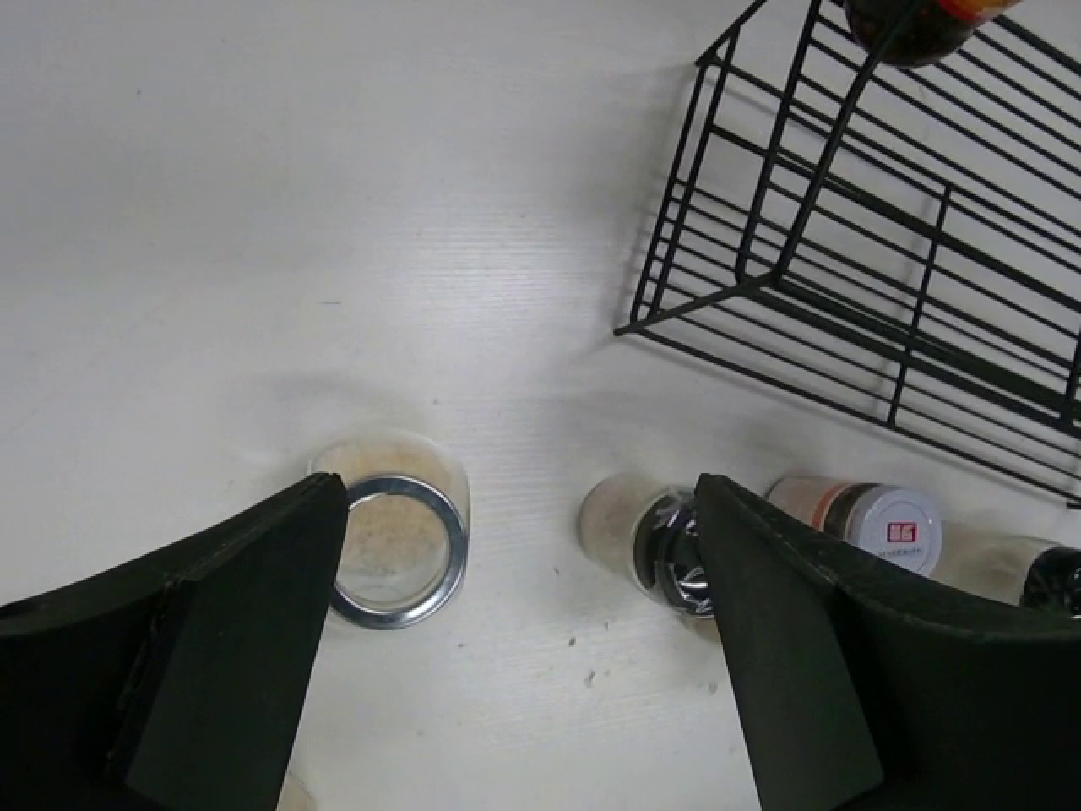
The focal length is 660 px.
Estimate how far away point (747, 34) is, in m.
0.45
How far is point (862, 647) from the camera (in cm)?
7.3
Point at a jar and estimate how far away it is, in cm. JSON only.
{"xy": [890, 522], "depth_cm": 37.4}
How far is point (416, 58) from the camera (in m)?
0.39
